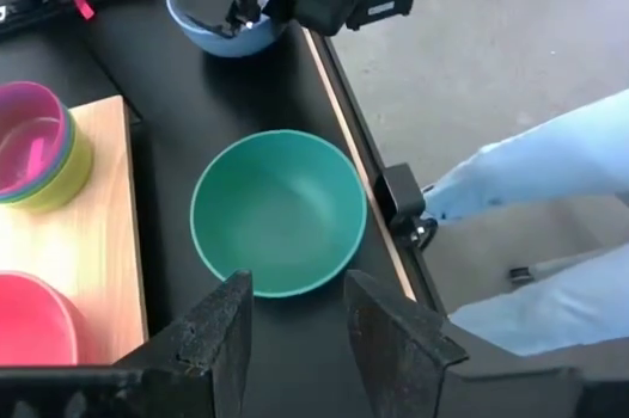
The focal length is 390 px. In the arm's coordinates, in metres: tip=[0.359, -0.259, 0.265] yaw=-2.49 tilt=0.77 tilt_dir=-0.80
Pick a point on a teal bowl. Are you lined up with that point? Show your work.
Teal bowl: at (279, 214)
Going straight down, the gripper lands at: (309, 357)
Gap right in the image ~ -0.024 m
Gap up in the image ~ 0.135 m
Image right, in the arm's axes = (cos(yaw), sin(yaw)) = (cos(-2.49), sin(-2.49)) = (-0.795, -0.606)
Image up, in the arm's axes = (-sin(yaw), cos(yaw)) = (0.606, -0.795)
Move = gap right * image right + gap up * image up = -0.024 * (-0.795, -0.606) + 0.135 * (0.606, -0.795) = (0.101, -0.093) m
New position = tip + move = (0.359, -0.259) + (0.101, -0.093) = (0.460, -0.352) m
Length of the move = sqrt(0.101**2 + (-0.093)**2) = 0.137 m
Lined up (within 0.02 m)? 0.137 >= 0.02, so no
